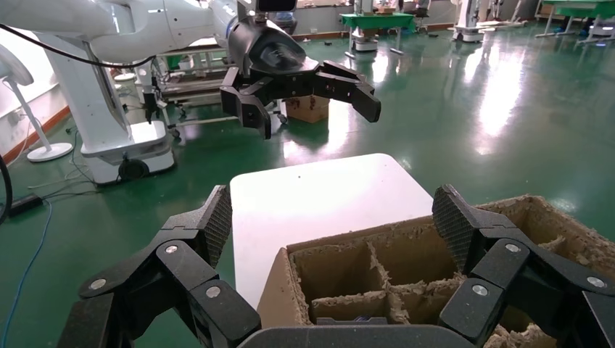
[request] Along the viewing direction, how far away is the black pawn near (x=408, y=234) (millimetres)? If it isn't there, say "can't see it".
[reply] can't see it
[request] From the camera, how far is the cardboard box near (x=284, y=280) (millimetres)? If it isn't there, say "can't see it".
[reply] 370 millimetres.
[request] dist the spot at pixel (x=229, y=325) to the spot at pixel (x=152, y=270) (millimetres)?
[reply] 39 millimetres.
